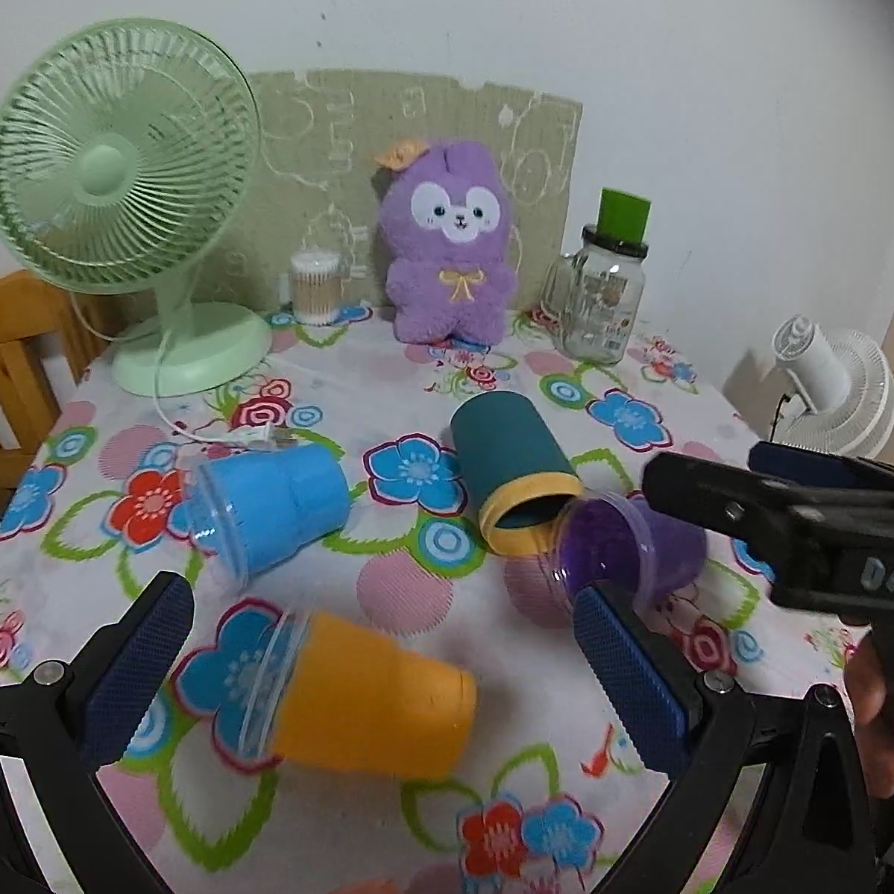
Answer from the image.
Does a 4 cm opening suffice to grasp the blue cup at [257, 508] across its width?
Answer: No
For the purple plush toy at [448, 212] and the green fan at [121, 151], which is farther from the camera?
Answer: The purple plush toy
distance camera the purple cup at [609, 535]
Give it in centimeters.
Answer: 22.2 cm
